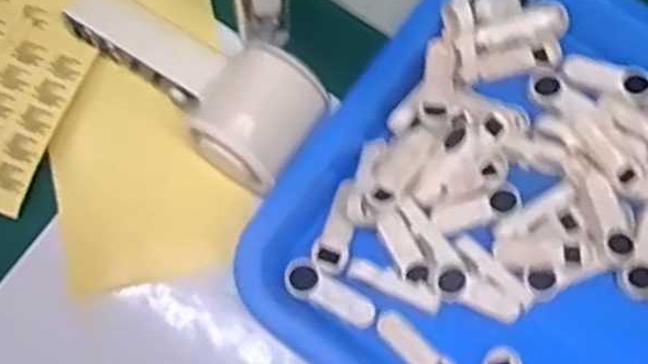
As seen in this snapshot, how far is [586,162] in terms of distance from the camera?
0.41 metres

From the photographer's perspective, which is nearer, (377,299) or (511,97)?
(377,299)

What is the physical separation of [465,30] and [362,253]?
5.14 inches

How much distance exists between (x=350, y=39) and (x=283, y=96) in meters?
0.12

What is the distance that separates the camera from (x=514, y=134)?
41.4 centimetres

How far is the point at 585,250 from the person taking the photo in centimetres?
39.1

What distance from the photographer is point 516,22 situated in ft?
1.33

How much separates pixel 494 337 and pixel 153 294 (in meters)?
0.18

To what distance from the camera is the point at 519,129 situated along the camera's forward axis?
0.41 meters

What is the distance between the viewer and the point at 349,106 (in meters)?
0.40

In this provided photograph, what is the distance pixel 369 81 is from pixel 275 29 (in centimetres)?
6.9

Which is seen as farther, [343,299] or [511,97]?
[511,97]

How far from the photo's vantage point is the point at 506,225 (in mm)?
398

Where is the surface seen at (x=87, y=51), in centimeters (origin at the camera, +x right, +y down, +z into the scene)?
(-13.3, -7.3, 42.3)

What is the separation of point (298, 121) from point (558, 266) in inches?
6.12

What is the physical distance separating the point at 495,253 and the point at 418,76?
104 millimetres

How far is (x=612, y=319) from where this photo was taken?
1.289 ft

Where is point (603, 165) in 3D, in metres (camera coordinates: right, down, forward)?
(0.151, -0.009, 0.406)

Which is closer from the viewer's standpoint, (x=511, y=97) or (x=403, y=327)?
(x=403, y=327)

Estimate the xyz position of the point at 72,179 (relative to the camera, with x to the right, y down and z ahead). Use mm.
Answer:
(-147, -1, 438)

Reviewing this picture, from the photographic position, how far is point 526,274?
39.3cm
